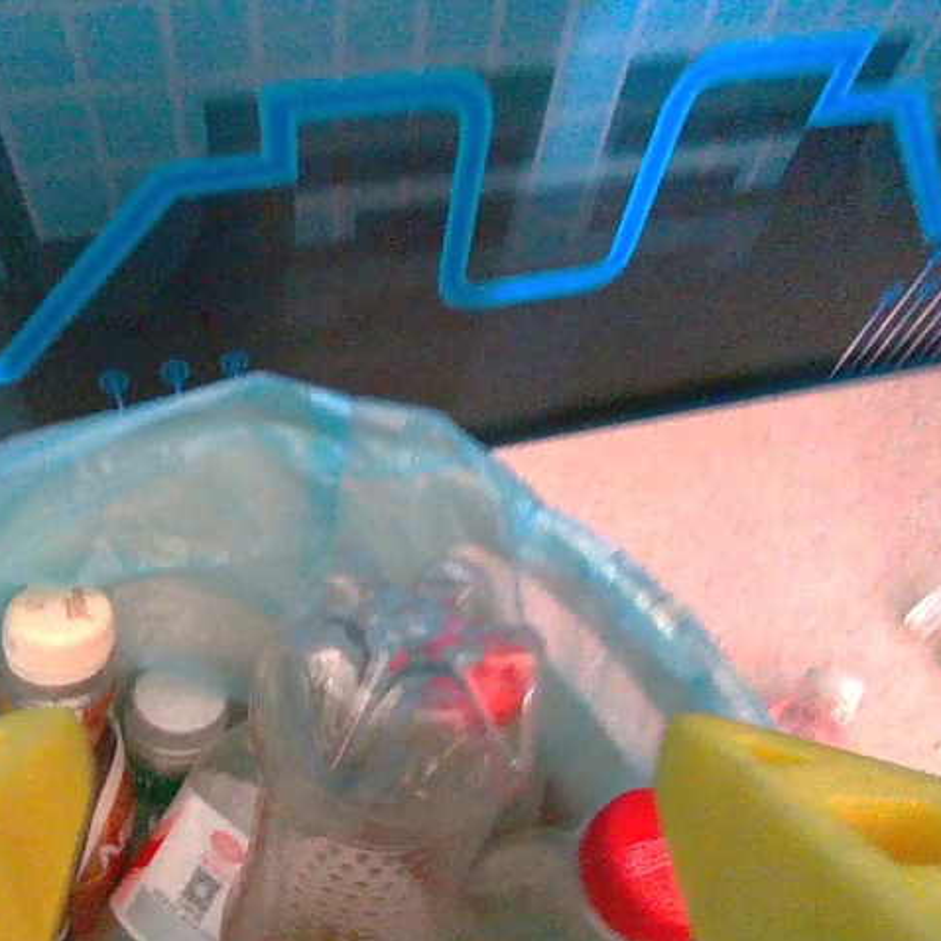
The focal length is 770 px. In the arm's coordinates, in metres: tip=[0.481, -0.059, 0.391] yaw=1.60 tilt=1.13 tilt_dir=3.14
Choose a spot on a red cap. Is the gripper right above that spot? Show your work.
Red cap: at (630, 886)
Where the gripper would land: (331, 918)
Gap right in the picture ≈ 0.060 m
Gap up in the picture ≈ -0.001 m
Picture right, in the arm's axes = (cos(yaw), sin(yaw)) = (cos(1.60), sin(1.60)) = (-0.029, 1.000)
Picture up, in the arm's axes = (-sin(yaw), cos(yaw)) = (-1.000, -0.029)
Move = gap right × picture right + gap up × picture up = 0.060 × (-0.029, 1.000) + (-0.001) × (-1.000, -0.029) = (-0.001, 0.060) m
Goal = tip + move = (0.481, -0.059) + (-0.001, 0.060) = (0.480, 0.001) m
Length of the move = √((-0.001)² + 0.060²) = 0.060 m
Lined up (within 0.02 m)? 0.060 ≥ 0.02, so no
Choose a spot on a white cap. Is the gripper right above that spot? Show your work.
White cap: at (58, 628)
Where the gripper would land: (331, 918)
Gap right in the picture ≈ -0.085 m
Gap up in the picture ≈ 0.072 m
Picture right, in the arm's axes = (cos(yaw), sin(yaw)) = (cos(1.60), sin(1.60)) = (-0.029, 1.000)
Picture up, in the arm's axes = (-sin(yaw), cos(yaw)) = (-1.000, -0.029)
Move = gap right × picture right + gap up × picture up = -0.085 × (-0.029, 1.000) + 0.072 × (-1.000, -0.029) = (-0.070, -0.087) m
Goal = tip + move = (0.481, -0.059) + (-0.070, -0.087) = (0.411, -0.146) m
Length of the move = √((-0.070)² + (-0.087)²) = 0.112 m
Lined up (within 0.02 m)? 0.112 ≥ 0.02, so no
